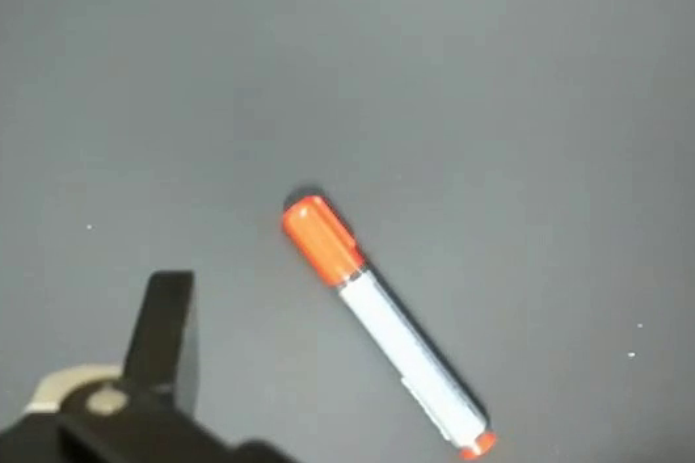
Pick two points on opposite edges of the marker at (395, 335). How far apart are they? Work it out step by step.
Actual size: about 13.2 cm
Edge pixels: (296, 202), (484, 453)
Apparent size = sqrt((484 - 296)^2 + (453 - 202)^2) = 314 px
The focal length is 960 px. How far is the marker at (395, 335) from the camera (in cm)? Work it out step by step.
Distance from the camera = focal length * actual size / apparent size = 960 * 13.2 / 314 = 40.4 cm
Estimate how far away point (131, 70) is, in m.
0.408
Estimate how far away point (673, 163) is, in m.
0.404
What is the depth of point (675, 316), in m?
0.409
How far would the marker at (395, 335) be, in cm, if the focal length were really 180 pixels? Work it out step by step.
Distance from the camera = focal length * actual size / apparent size = 180 * 13.2 / 314 = 7.6 cm
